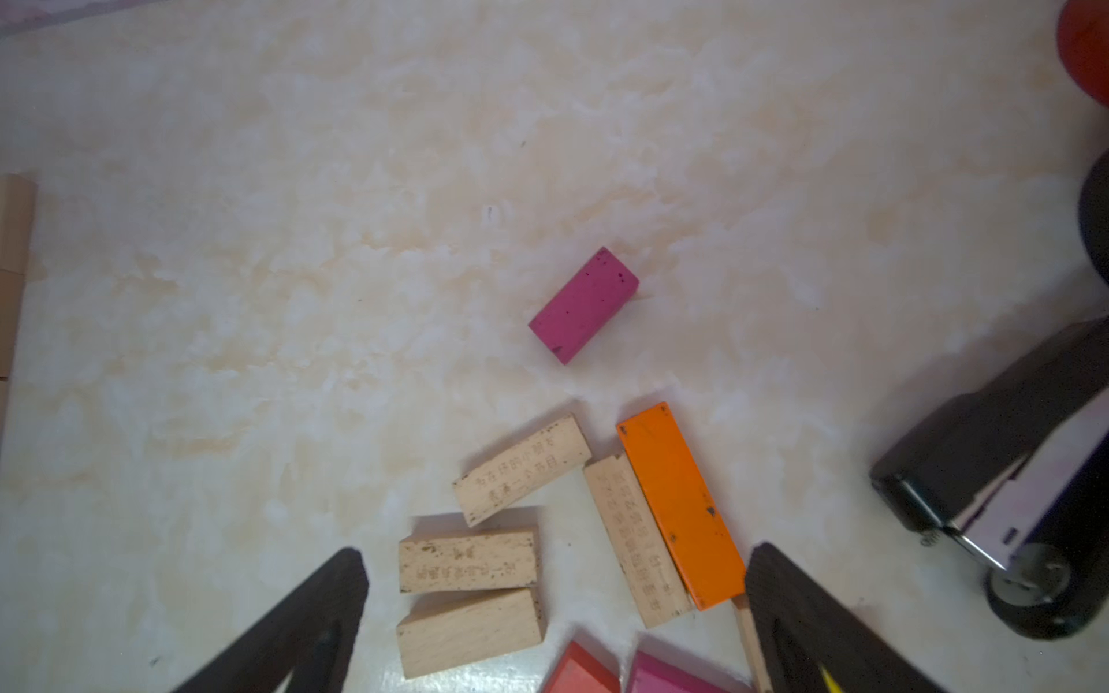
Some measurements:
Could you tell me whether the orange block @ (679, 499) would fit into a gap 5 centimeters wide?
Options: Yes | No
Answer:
Yes
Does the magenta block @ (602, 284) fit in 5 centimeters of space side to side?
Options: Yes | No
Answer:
Yes
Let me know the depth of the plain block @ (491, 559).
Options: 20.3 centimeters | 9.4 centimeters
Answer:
20.3 centimeters
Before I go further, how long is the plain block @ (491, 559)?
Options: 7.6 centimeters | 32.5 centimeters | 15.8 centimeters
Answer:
7.6 centimeters
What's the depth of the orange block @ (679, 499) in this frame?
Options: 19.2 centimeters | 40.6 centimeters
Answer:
19.2 centimeters
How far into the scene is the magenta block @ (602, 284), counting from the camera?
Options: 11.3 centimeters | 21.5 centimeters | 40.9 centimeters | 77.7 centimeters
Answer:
21.5 centimeters
